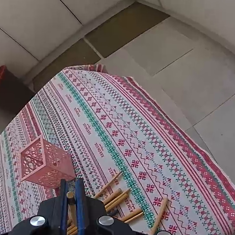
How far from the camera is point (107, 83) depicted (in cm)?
49.5

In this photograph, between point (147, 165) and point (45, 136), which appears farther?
point (45, 136)

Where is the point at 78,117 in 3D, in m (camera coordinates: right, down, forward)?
(-0.100, -0.002, 0.477)

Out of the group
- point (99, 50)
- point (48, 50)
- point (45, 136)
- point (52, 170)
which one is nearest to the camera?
point (52, 170)

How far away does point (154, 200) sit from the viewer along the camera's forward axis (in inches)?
11.56

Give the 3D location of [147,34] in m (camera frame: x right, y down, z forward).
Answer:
(0.184, -0.457, 0.950)

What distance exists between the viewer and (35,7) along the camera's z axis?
92.6 cm

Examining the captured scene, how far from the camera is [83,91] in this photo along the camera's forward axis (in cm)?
52.5

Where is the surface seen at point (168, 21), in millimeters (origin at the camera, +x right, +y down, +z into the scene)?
(320, -543, 932)

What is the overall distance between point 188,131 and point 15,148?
1.929 feet

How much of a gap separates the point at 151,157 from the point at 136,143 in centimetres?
4.7

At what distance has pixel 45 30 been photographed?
107.0cm

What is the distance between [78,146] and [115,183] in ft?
0.45

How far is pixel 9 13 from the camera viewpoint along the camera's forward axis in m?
0.87

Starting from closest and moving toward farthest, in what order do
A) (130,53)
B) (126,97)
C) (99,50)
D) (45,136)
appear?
(126,97), (45,136), (130,53), (99,50)

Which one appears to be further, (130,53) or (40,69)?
(40,69)

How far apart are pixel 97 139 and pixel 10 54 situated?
1048 millimetres

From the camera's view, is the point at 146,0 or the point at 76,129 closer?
the point at 76,129

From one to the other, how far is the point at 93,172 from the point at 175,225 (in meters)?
0.20

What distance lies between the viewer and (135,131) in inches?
15.01

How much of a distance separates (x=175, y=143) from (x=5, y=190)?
503 mm

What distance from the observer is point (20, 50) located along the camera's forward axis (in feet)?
3.54

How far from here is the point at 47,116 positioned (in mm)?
539
